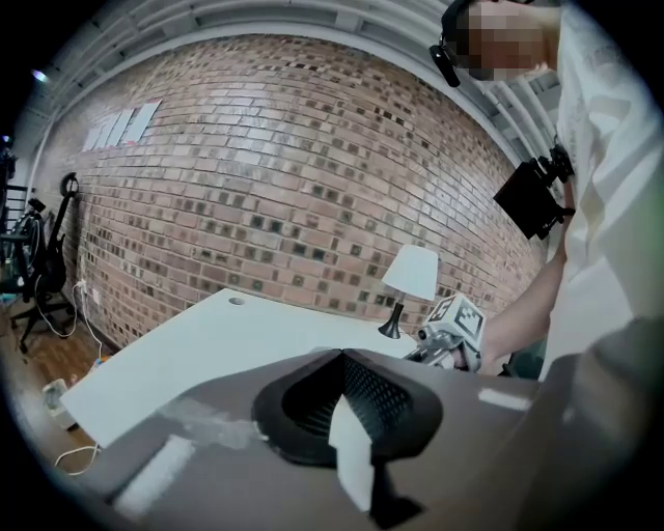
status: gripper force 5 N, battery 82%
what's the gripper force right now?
5 N

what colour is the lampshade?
the lampshade is white.

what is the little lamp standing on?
on the white table

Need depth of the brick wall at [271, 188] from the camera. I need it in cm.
Around 54.7 cm.

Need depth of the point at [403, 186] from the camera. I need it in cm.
Its depth is about 64.0 cm.

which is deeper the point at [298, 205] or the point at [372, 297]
Looks like the point at [372, 297].

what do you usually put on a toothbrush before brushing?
toothpaste

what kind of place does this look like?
it looks like an indoor room or workspace with a desk and exposed pipes on the ceiling.

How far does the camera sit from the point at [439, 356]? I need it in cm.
About 17.4 cm from the camera.

